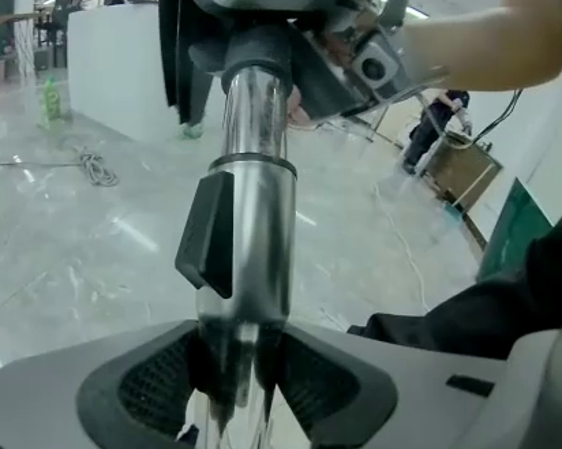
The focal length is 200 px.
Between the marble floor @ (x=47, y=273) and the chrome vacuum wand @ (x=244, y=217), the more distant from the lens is the marble floor.
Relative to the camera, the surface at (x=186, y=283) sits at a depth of 0.41 meters.
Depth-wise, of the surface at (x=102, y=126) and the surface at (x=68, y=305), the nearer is the surface at (x=68, y=305).
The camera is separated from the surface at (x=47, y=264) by 0.27 meters.
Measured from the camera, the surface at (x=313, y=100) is 0.15 meters away.
